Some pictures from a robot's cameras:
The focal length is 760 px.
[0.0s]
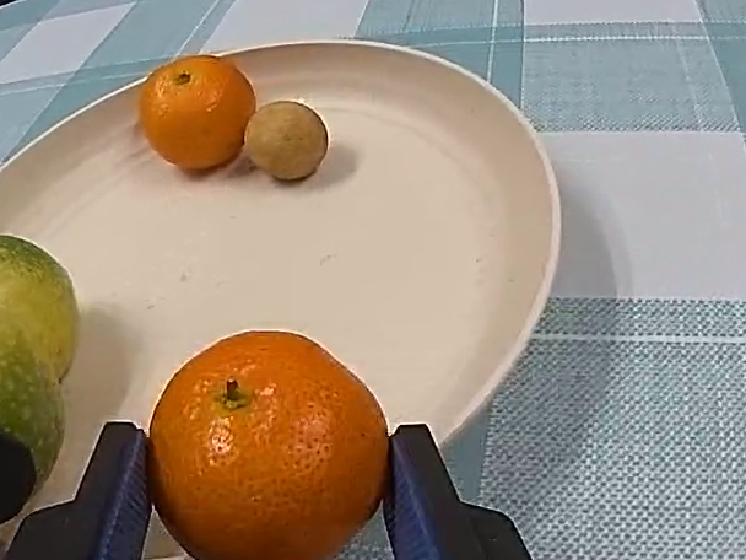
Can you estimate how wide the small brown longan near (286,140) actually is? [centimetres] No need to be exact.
3 cm.
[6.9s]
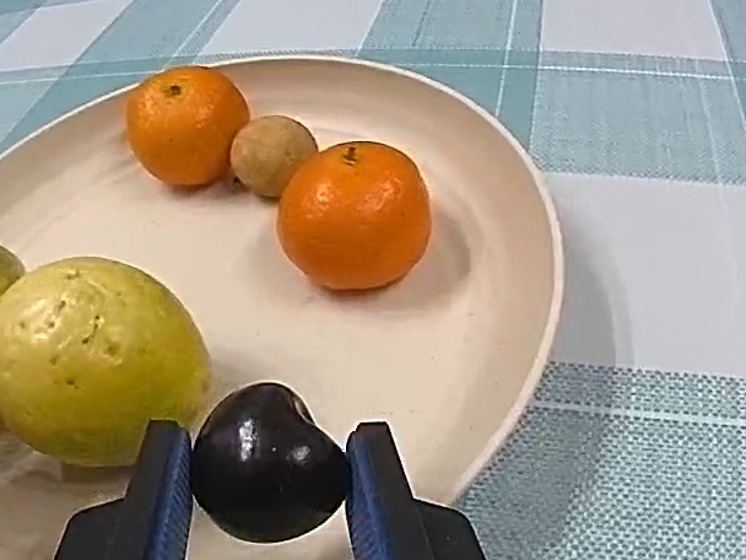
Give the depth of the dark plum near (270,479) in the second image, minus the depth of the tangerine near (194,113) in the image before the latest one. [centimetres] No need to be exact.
-13 cm.
